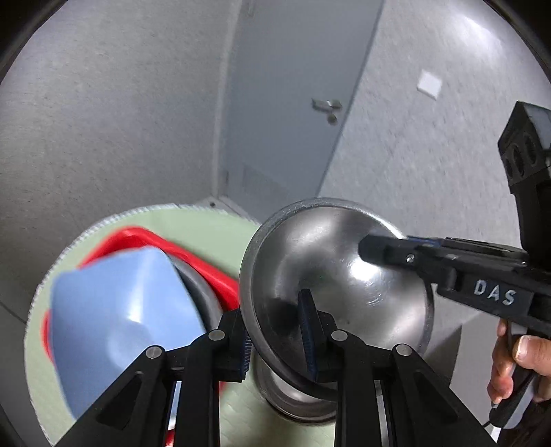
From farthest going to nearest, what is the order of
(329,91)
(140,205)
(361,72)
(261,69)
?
1. (140,205)
2. (261,69)
3. (329,91)
4. (361,72)

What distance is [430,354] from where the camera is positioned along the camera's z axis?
0.927 meters

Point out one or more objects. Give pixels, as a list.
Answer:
- pale blue plastic bowl (124, 319)
- red tray (211, 276)

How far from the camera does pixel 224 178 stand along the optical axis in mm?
1595

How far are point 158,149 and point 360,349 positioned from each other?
1365 mm

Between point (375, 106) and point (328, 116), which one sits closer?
point (375, 106)

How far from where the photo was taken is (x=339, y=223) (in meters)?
0.147

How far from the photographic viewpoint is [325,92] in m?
0.752

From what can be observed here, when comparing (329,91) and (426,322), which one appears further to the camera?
(329,91)

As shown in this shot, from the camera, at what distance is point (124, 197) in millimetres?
1075

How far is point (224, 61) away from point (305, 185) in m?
0.926

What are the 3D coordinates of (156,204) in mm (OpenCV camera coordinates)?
(-827, -243, 1328)

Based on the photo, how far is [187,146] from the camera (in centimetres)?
122.8

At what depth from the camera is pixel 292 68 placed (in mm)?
773

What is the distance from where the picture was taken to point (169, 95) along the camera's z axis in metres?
0.871

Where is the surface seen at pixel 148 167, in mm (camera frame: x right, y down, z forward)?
(-769, -435, 1094)

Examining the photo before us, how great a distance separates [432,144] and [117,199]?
1588 millimetres

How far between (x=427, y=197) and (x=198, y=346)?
0.860m
